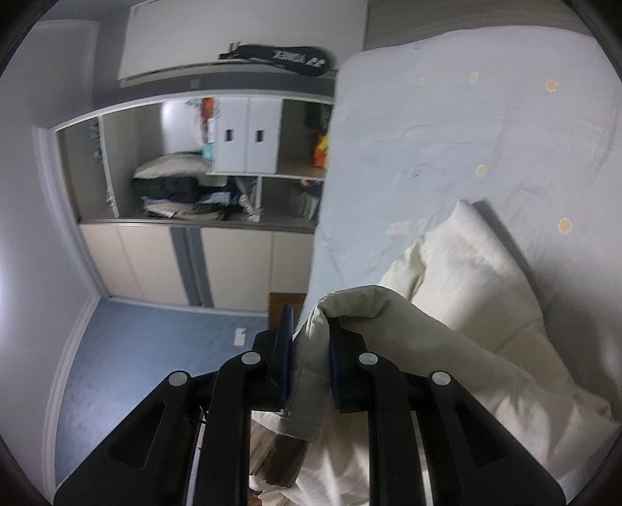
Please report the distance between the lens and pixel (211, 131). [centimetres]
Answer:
121.4cm
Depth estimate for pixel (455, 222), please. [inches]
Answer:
7.5in
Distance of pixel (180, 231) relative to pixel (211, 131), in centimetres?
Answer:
72.6cm
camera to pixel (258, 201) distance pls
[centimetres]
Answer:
157.7cm
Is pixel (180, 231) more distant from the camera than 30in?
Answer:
yep
